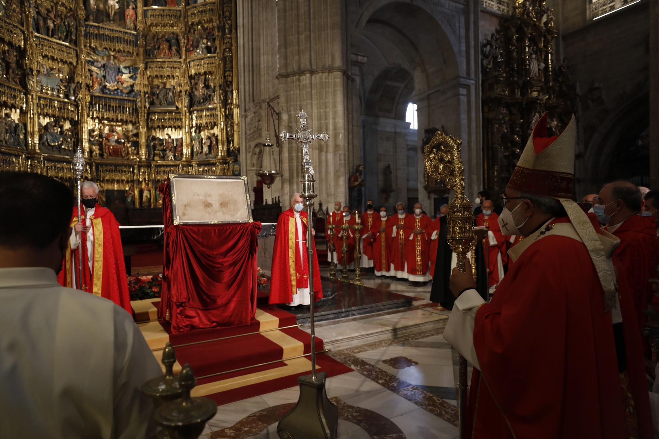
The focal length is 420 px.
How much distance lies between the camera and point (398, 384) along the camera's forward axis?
3.91 metres

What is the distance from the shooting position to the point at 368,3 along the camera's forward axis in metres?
13.3

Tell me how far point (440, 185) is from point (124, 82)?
42.8 feet

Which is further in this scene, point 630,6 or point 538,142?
point 630,6

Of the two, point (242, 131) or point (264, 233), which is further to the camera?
point (242, 131)

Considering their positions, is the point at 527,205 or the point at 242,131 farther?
the point at 242,131

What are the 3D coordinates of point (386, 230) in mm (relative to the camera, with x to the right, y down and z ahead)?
(1392, 258, 10180)

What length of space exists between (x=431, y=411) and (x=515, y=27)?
16913 millimetres

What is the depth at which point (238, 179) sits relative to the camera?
5.50 meters

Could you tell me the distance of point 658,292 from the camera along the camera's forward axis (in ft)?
9.57

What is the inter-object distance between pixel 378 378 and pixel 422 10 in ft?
47.7

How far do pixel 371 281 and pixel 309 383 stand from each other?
6961 millimetres

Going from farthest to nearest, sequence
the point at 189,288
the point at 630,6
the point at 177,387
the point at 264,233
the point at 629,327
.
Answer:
the point at 630,6, the point at 264,233, the point at 189,288, the point at 629,327, the point at 177,387

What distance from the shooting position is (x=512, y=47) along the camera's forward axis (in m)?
16.3

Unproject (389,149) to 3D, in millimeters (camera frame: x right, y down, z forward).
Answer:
(3011, -3517, 20922)

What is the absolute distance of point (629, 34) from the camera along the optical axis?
15766 mm

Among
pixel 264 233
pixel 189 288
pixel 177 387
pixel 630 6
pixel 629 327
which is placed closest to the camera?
pixel 177 387

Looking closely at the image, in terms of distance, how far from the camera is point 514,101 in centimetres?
1588

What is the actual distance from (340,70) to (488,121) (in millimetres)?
6867

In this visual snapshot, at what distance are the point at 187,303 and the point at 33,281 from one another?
4.01m

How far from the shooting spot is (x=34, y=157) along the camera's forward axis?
13.9m

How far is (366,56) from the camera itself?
15766 millimetres

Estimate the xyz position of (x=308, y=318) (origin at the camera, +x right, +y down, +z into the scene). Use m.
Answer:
(-0.28, 1.36, 5.69)
